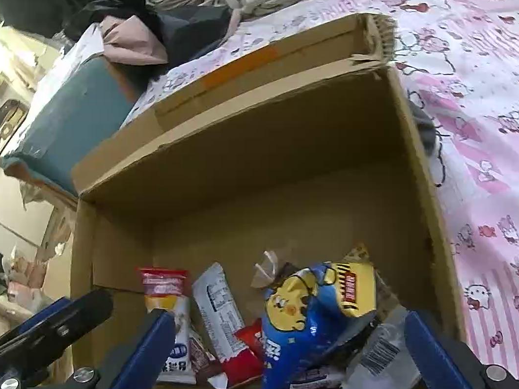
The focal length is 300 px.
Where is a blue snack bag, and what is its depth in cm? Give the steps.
Location: (321, 305)
Edges: (263, 352), (371, 265)
Size in pixels = sqrt((371 - 263)^2 + (352 - 265)^2) = 139 px
Real size: about 8.1 cm
Distance = focal length * real size / size in pixels = 300 * 8.1 / 139 = 17.5 cm
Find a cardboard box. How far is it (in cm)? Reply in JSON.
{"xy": [311, 157], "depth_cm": 22.2}
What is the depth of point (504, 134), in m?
0.211
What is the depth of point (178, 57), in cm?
72.6
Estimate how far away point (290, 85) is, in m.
0.161
